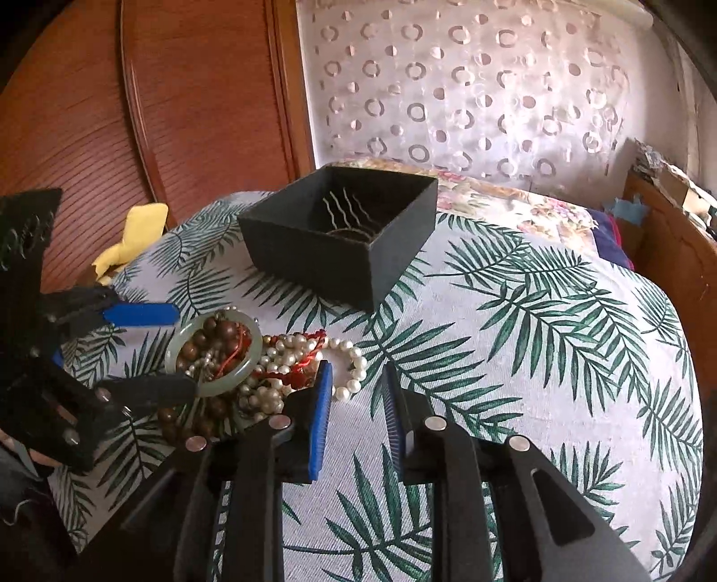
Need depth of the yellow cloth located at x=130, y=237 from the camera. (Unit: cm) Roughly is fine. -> 46 cm
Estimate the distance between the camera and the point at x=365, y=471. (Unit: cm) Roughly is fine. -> 12 cm
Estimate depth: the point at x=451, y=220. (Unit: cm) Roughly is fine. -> 28 cm
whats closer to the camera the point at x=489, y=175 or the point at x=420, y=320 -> the point at x=420, y=320
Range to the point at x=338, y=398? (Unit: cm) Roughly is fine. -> 14 cm
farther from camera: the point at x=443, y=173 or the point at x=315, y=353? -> the point at x=443, y=173
